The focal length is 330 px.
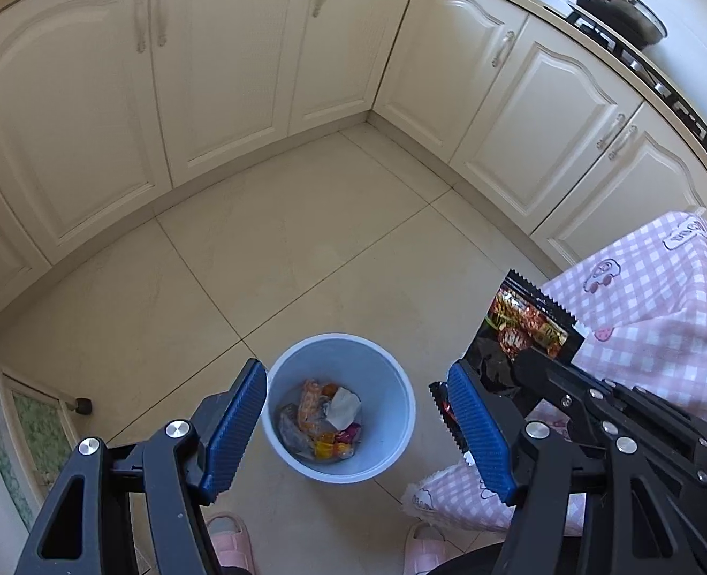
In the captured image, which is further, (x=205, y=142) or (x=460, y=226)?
(x=460, y=226)

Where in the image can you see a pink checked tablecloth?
(666,307)

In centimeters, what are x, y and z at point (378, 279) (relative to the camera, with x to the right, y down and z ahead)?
(7.2, -2.2, 94.7)

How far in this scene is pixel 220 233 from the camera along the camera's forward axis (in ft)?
2.934

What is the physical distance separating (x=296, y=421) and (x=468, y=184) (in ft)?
3.332

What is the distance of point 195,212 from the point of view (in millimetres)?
905

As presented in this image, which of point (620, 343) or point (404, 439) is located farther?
point (404, 439)

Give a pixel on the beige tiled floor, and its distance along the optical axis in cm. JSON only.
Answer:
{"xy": [304, 254], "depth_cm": 92.8}

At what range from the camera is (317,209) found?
40.10 inches

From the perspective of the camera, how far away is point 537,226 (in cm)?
104.3

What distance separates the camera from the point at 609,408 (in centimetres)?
9.2

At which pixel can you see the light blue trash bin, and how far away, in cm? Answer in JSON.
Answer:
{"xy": [387, 361], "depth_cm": 54.2}

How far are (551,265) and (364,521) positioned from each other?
1.055 metres

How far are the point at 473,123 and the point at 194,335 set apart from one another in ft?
3.568

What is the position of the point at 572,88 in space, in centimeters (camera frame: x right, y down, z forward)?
(63.4, -57.2, 66.9)

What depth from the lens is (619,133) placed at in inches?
25.05

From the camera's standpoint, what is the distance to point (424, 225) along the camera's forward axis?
1.096 meters

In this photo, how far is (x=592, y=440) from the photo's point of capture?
74mm

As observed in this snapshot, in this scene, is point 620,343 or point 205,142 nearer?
point 620,343

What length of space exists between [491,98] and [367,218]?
587mm
